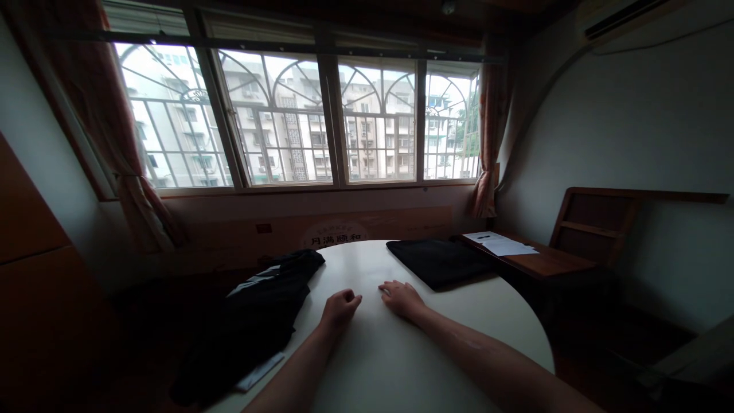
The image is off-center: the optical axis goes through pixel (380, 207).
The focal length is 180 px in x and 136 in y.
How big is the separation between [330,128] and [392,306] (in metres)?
1.542

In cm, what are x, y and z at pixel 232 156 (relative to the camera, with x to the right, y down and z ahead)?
(-103.9, -48.0, 129.1)

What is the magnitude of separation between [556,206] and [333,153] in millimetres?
1772

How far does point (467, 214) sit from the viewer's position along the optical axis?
1953 mm

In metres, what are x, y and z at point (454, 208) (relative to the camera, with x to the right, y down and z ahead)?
(0.823, 0.018, 2.024)

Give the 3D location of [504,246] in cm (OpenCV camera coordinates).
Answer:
(90.4, 37.6, 132.8)

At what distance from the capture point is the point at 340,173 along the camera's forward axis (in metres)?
1.542

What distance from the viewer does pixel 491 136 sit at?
1608 mm

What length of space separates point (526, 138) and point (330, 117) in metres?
1.595

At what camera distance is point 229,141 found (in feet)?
4.117

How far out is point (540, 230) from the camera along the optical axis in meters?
1.473

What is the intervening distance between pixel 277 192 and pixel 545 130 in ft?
7.082

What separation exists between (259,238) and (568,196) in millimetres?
2376

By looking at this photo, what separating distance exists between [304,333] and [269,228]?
51.49 inches

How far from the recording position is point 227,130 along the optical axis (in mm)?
1238

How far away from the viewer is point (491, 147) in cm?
164.0

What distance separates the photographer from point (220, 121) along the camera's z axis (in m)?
1.233

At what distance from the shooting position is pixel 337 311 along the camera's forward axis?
0.395 m
